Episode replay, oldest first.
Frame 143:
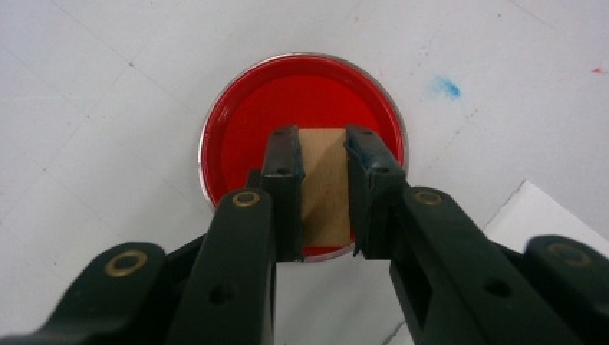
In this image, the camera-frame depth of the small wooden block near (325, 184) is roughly 10 centimeters.
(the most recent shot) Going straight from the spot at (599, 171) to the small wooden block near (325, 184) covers 11 centimeters.
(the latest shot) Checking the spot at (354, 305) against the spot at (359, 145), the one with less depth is the spot at (359, 145).
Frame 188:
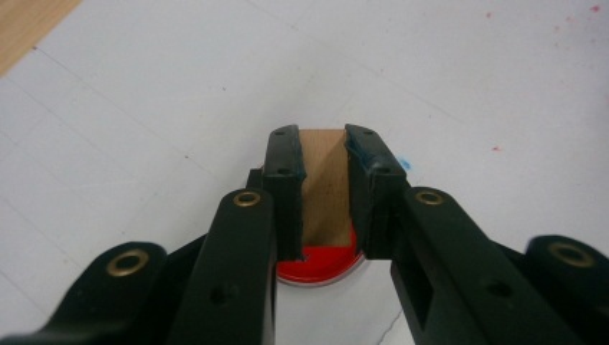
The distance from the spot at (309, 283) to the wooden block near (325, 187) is 9 centimeters.
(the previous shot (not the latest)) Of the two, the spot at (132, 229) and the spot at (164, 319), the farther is the spot at (132, 229).
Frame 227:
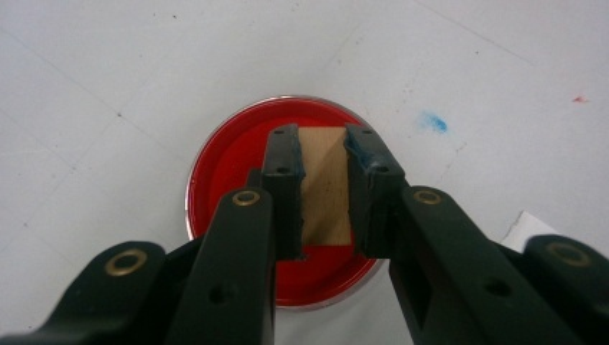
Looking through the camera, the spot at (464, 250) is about 6 centimeters away.
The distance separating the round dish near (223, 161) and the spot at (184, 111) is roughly 4 centimeters.
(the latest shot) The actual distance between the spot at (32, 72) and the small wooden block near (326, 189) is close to 15 centimeters.
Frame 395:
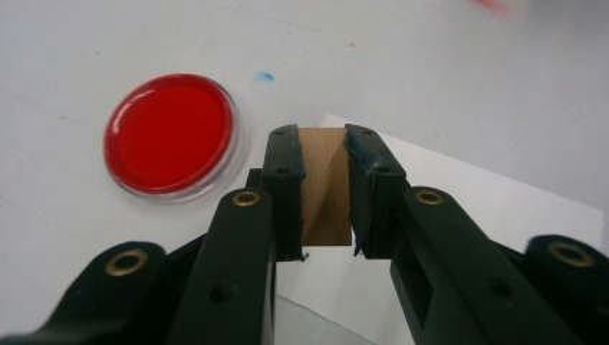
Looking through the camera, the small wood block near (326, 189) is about 10 centimeters away.
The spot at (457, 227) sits 7 centimeters from the camera.
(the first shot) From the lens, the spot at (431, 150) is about 13 centimeters away.
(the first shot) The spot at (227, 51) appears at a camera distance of 14 centimeters.
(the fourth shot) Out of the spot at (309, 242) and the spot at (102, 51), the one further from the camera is the spot at (102, 51).
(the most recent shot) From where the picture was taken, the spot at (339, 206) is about 10 centimeters away.
